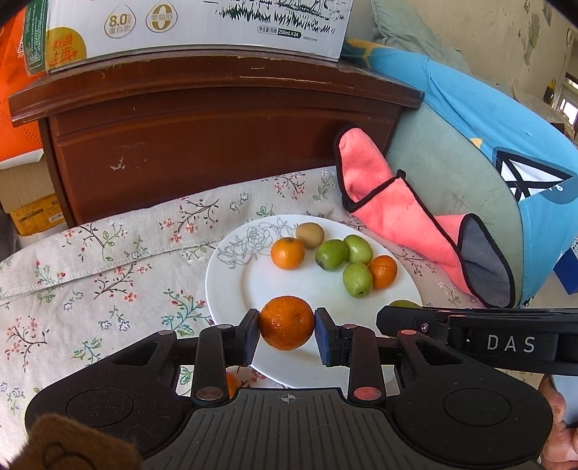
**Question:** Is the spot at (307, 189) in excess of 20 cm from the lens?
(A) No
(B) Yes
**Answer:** B

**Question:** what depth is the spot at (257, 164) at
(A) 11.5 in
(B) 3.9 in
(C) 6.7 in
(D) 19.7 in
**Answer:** A

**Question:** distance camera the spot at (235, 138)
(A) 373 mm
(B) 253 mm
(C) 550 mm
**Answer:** B

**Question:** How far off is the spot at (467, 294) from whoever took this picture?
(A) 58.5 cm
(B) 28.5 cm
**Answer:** B

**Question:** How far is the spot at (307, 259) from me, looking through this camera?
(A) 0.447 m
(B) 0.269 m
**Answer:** B

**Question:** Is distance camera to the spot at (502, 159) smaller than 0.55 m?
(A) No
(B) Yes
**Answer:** B

